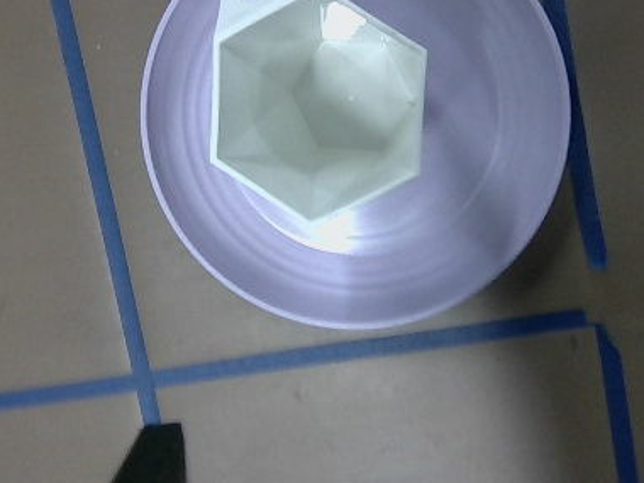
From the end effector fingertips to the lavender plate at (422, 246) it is 22.6 centimetres.
